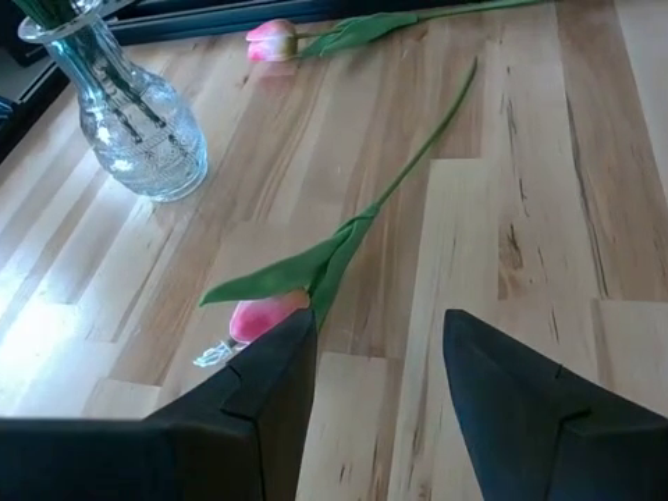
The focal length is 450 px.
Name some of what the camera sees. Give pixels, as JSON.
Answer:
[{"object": "pink tulip", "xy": [270, 319]}]

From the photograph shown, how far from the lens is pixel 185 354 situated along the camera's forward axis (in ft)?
0.861

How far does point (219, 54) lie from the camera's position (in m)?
0.461

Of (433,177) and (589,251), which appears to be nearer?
(589,251)

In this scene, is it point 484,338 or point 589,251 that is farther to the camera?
point 589,251

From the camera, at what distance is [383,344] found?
0.236 metres

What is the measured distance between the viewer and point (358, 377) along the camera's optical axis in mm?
228

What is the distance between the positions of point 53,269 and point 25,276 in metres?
0.024

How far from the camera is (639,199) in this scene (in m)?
0.249

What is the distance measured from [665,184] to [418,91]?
182 millimetres

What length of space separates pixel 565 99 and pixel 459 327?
28.0 centimetres

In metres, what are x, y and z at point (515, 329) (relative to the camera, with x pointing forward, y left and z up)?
(0.223, -0.091, -0.039)

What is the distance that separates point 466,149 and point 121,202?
26.5 centimetres

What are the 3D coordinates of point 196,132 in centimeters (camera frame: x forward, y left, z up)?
(32.9, 9.9, 8.5)

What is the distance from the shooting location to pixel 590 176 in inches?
10.45

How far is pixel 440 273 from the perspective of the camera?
252mm

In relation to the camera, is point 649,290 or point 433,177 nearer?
point 649,290

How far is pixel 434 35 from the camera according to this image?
39.0cm
